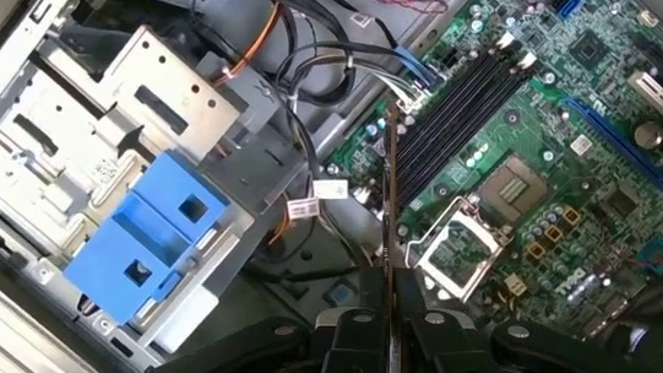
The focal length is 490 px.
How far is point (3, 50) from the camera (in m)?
0.217
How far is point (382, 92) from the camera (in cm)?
36.6
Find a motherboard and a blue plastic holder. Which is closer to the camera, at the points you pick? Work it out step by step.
Motherboard: pixel (568, 135), depth ≈ 35.5 cm
Blue plastic holder: pixel (129, 264), depth ≈ 22.5 cm
Depths: 22.5 < 35.5
Answer: blue plastic holder
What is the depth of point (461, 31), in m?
0.348
